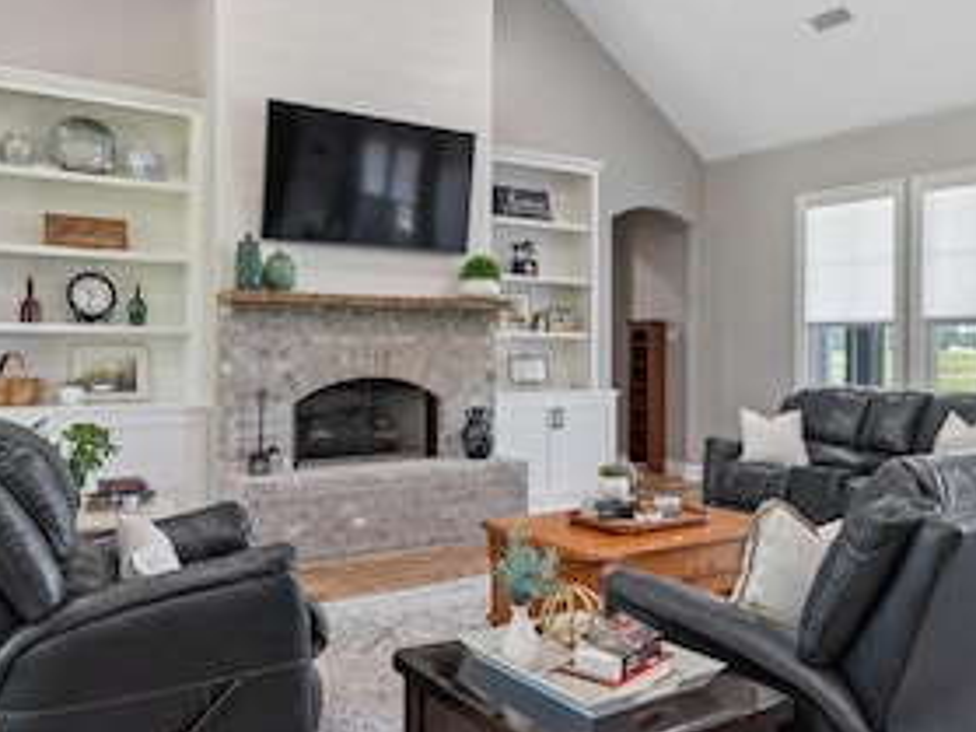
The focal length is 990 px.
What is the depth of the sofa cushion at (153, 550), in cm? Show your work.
Edges: (117, 558), (180, 558)
Actual size ≈ 18.2 cm
Apparent size = 180 − 117 = 63 px
Distance from the camera = focal length × actual size ÷ apparent size = 990 × 18.2 ÷ 63 = 286.0 cm
